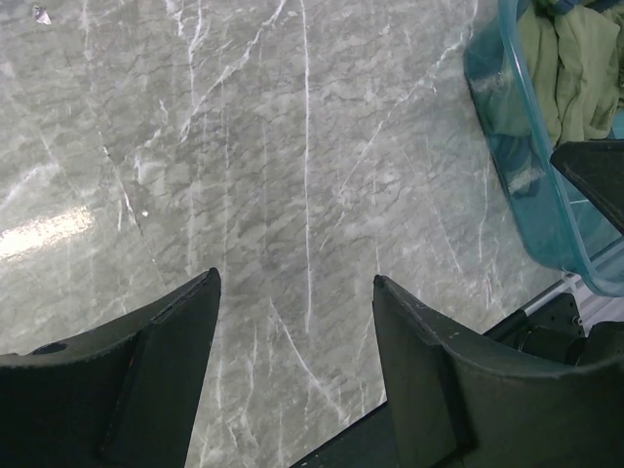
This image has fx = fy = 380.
<question>camera to the spot at pixel x=395, y=380 distance pls
(1) 58 mm
(2) 111 mm</question>
<answer>2</answer>
<question>Q: distance between the spot at pixel x=473, y=337 and the spot at pixel x=446, y=215?
(1) 80 mm
(2) 170 mm
(3) 358 mm
(4) 38 mm</question>
<answer>3</answer>
<question>Between the spot at pixel x=473, y=337 and the spot at pixel x=320, y=256, which is further from where the shot was taken?
(1) the spot at pixel x=320, y=256
(2) the spot at pixel x=473, y=337</question>
<answer>1</answer>
<question>Looking at this photo, is the spot at pixel x=452, y=174 farther from the camera than the spot at pixel x=230, y=99?
(1) Yes
(2) No</question>
<answer>1</answer>
<question>Which one is farther, camera-wise: the spot at pixel x=446, y=215 or the spot at pixel x=65, y=255?
(1) the spot at pixel x=65, y=255
(2) the spot at pixel x=446, y=215</question>
<answer>2</answer>
<question>Based on this photo, what's the distance between the spot at pixel x=395, y=380 and the spot at pixel x=230, y=99?
(1) 155 mm
(2) 1013 mm
(3) 542 mm
(4) 289 mm</question>
<answer>4</answer>
